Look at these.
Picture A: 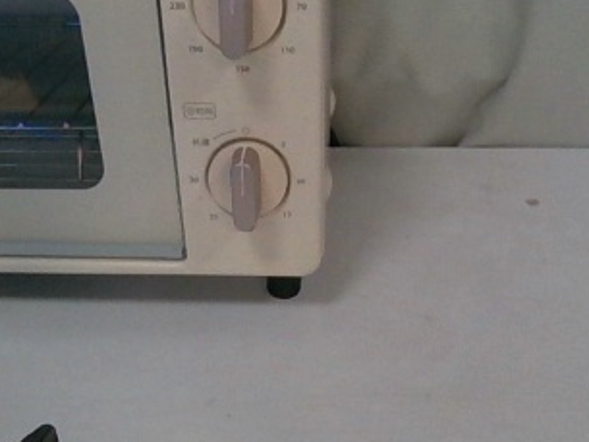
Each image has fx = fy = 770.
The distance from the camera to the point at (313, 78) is 0.319 meters.
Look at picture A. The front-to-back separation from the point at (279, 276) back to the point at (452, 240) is 0.066 meters.
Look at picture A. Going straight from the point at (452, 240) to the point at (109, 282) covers 0.198 meters.
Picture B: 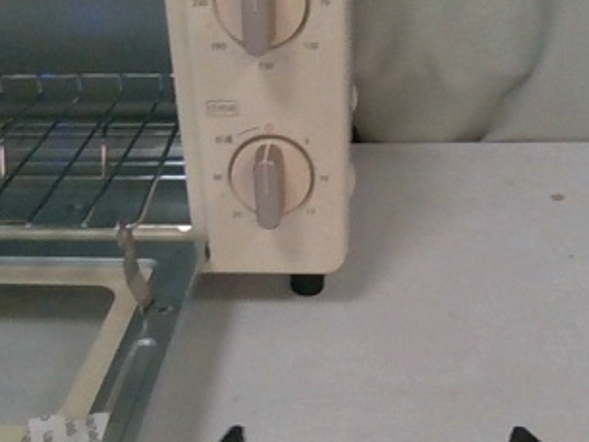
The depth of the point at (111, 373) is 0.282 meters.
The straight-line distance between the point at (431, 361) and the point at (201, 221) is 0.124 meters.
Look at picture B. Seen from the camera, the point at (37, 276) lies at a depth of 0.346 meters.
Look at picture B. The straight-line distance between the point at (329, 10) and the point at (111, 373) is 0.161 meters.
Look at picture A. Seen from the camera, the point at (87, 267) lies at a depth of 0.365 meters.
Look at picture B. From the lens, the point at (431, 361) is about 0.349 meters away.
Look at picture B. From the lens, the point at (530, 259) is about 0.427 meters away.
